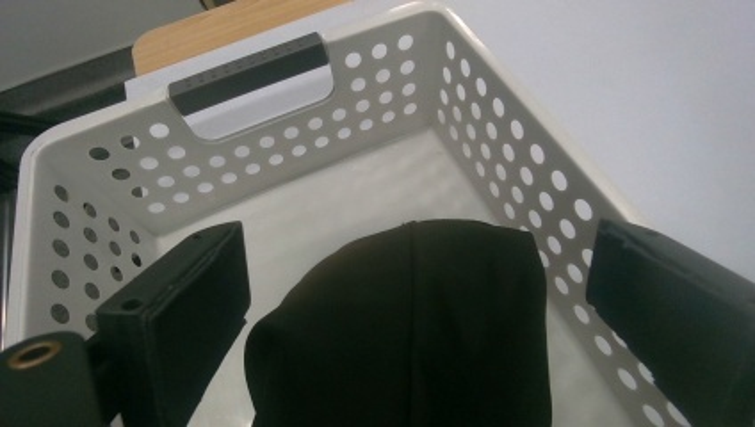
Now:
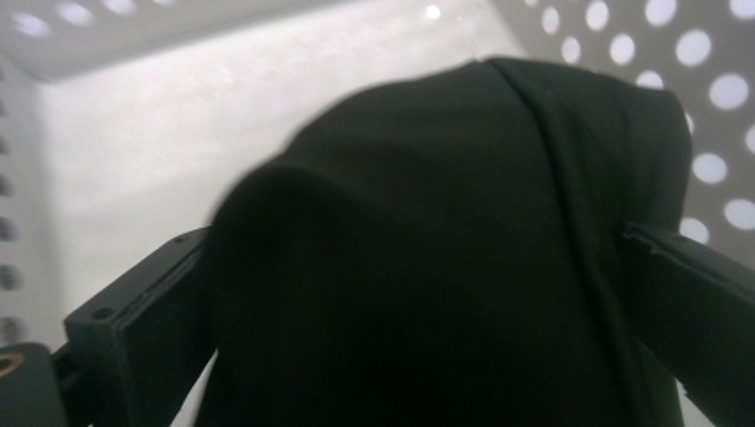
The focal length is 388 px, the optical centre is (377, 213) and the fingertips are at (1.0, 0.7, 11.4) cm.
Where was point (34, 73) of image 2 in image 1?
[154, 232]
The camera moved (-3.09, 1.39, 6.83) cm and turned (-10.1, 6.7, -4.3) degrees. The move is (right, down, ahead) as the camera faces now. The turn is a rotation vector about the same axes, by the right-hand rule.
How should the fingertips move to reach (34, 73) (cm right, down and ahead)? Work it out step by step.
In image 1: (154, 232)
Lens distortion: small
Corrected for the turn = (154, 232) rotated by (10.1, -6.7, 4.3) degrees = (88, 142)
Shift in y = 142 - 73 = 69 px
Pixels from centre = 142 - 213 = -71 px
Depth = (focal length × move down - pixels from centre × move ahead) / shift = (388 × 1.39 - (-71) × 6.83) / 69 = (539.32 - (-484.93)) / 69 = 1024.25 / 69 = 14.8 cm
Right of the camera = (x - centre x) × depth / focal length = (34 - 377) × 14.8 / 388 = -13.1 cm
Down from the camera = (y - centre y) × depth / focal length = (73 - 213) × 14.8 / 388 = -5.3 cm
From the fingertips = (right, down, depth) - fingertips = (-13.1, -5.3, 14.8) - (1.0, 0.7, 11.4) = (-14.1, -6.0, 3.4) cm
Is that point where the fingertips would close? no
